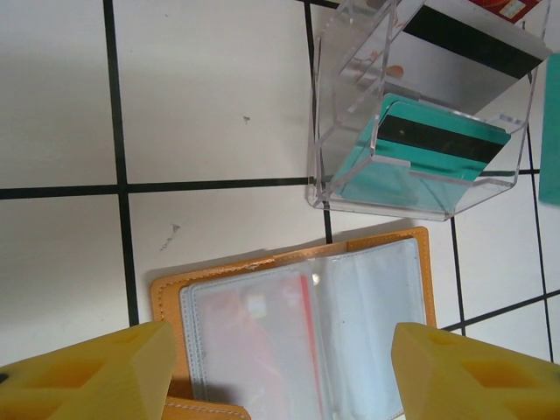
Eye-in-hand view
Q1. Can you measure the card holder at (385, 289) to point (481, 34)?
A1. 13 cm.

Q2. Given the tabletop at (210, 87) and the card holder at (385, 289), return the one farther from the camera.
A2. The card holder.

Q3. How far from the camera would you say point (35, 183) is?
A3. 13 cm.

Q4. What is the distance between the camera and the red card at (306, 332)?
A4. 17 cm.

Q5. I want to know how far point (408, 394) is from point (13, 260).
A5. 14 cm.

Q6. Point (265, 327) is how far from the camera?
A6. 16 cm.

